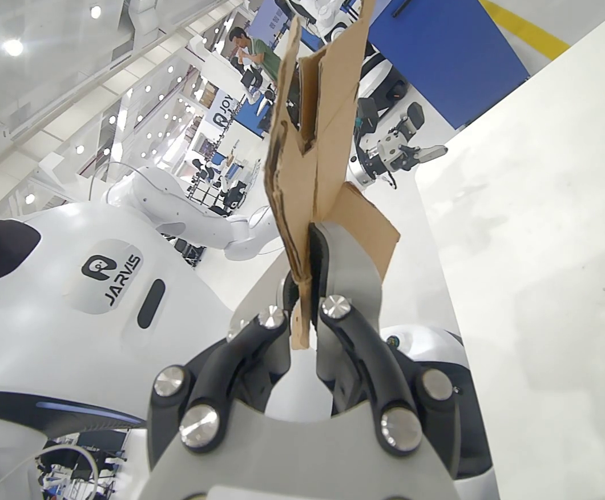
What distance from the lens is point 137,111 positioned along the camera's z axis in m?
5.299

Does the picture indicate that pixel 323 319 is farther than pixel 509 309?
No

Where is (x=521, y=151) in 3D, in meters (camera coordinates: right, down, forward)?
(0.427, -0.191, 0.515)

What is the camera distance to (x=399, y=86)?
2421 mm

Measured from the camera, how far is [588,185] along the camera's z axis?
401 millimetres

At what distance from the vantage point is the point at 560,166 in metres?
0.445

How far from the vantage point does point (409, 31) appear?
118.2cm

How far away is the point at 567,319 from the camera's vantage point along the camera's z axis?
36.0 cm

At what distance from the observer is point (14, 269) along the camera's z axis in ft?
0.903

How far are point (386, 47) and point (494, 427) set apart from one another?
1.507 meters

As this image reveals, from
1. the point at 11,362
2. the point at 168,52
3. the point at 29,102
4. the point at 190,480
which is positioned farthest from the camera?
the point at 168,52

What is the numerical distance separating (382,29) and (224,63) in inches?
208.71

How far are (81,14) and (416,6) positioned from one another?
5.059 metres

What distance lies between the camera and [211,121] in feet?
17.845

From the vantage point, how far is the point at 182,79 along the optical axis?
5739 mm

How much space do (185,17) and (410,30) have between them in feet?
21.482

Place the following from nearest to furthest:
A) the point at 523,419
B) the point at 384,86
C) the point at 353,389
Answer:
the point at 353,389
the point at 523,419
the point at 384,86

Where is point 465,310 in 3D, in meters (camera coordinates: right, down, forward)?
(0.290, 0.104, 0.480)

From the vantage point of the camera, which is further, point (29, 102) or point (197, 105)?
point (197, 105)

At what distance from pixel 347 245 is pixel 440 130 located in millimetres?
2165

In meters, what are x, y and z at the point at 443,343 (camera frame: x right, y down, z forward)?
(0.437, 0.282, 0.835)

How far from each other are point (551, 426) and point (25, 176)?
5027mm
